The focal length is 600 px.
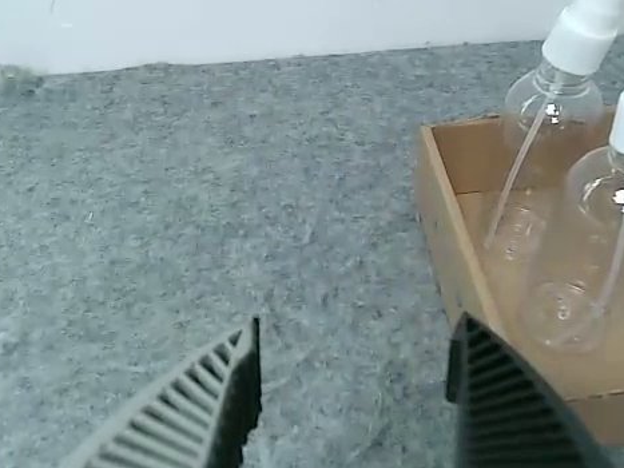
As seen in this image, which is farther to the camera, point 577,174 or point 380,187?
point 380,187

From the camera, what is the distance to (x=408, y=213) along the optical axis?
32.4 centimetres

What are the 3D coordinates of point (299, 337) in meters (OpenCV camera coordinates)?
(-0.005, 0.047, 0.274)

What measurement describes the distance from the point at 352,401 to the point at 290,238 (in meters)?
0.098

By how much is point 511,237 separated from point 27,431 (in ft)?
0.772

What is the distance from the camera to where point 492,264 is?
29.7 cm

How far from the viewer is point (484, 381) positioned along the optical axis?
0.106 meters

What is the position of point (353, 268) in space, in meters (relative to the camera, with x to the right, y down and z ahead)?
(0.021, 0.017, 0.300)

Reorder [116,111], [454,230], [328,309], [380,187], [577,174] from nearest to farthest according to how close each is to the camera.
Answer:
[577,174] → [454,230] → [328,309] → [380,187] → [116,111]

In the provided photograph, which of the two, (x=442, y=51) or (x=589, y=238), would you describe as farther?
(x=442, y=51)

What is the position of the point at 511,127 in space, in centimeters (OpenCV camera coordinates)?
(8.2, -4.4, 24.7)

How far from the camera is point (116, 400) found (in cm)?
25.8

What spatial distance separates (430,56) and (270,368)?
0.270 m

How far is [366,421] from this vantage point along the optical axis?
0.245 meters

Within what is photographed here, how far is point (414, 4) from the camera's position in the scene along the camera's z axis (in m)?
0.420

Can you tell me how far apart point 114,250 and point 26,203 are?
2.72 inches

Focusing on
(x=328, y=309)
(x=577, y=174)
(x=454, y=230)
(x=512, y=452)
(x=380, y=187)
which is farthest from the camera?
(x=380, y=187)

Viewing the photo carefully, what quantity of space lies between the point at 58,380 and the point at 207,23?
262mm

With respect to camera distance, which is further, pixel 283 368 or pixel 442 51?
pixel 442 51

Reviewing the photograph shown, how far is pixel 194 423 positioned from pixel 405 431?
166 millimetres

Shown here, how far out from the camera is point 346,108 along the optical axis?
393 millimetres

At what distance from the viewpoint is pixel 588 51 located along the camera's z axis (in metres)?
0.212

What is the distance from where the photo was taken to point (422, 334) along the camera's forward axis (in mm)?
272
